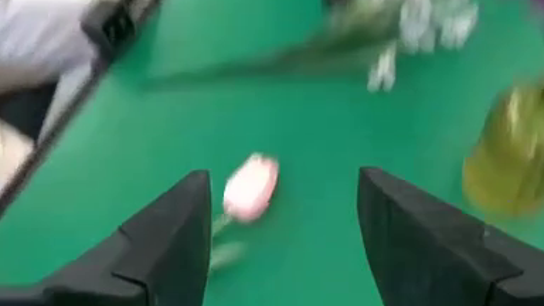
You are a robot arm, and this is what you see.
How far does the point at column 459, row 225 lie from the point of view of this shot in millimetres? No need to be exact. 77
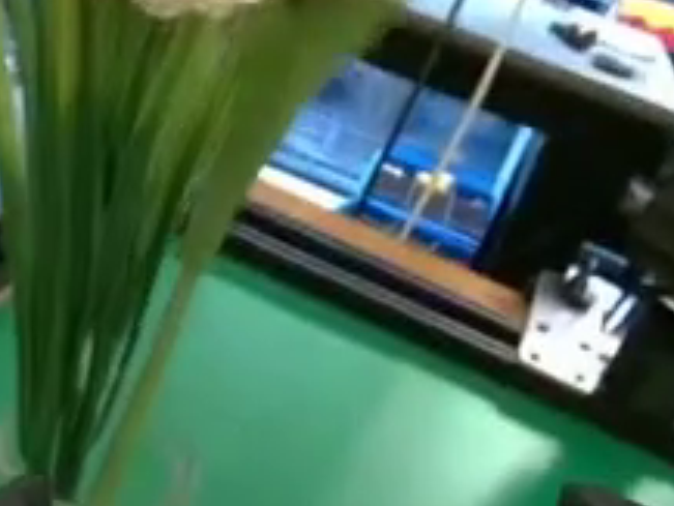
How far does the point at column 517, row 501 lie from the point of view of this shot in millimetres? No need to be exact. 542
